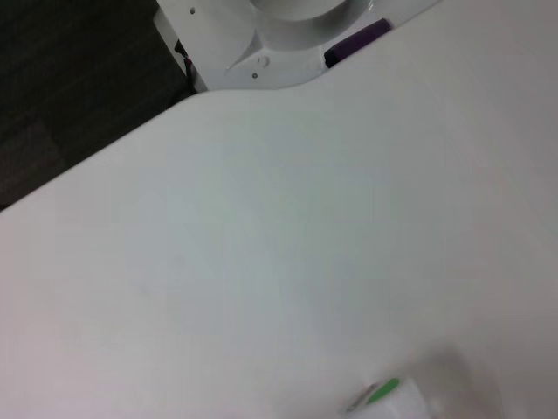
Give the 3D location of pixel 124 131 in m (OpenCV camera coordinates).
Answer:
(-0.309, -0.156, 1.068)

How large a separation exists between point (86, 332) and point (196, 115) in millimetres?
112

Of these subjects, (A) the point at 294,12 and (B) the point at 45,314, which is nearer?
(B) the point at 45,314

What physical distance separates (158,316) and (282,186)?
3.20 inches

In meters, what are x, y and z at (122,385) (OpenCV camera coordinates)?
(-0.070, 0.079, 0.240)

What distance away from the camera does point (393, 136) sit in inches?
9.27

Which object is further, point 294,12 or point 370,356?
point 294,12

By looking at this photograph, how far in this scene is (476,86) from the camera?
0.764 feet

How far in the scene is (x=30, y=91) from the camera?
1.10m

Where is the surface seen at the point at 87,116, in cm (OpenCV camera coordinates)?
(-38.6, -18.7, 108.0)

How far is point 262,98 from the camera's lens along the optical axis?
245 millimetres

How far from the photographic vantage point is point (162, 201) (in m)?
0.25

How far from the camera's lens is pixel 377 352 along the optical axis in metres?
0.23

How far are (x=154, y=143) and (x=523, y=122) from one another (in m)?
0.17

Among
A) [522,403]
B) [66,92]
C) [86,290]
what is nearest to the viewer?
[522,403]

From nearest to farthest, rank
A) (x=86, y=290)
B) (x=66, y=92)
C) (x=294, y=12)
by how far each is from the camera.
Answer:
(x=86, y=290)
(x=294, y=12)
(x=66, y=92)

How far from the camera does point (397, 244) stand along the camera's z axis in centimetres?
23.0

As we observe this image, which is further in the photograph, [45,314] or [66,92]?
[66,92]

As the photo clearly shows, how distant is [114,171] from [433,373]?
16.9cm

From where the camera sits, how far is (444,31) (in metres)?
0.24

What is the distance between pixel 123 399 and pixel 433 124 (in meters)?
0.18

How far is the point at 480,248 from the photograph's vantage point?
22.5 cm

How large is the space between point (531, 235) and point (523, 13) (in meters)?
0.10
